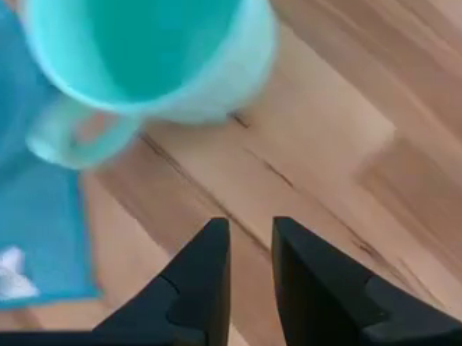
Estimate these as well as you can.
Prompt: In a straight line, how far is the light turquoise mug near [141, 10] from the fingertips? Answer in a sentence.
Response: The light turquoise mug near [141, 10] lies roughly 160mm from the fingertips.

